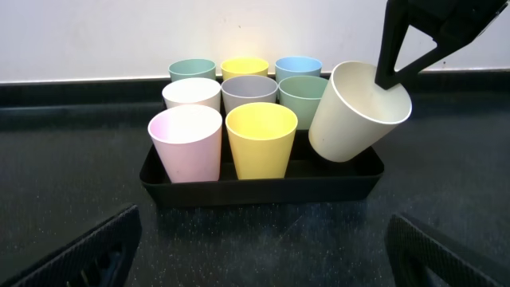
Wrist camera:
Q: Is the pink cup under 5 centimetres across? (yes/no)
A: no
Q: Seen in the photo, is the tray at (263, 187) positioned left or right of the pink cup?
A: right
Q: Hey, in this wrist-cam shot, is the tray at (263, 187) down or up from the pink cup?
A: down
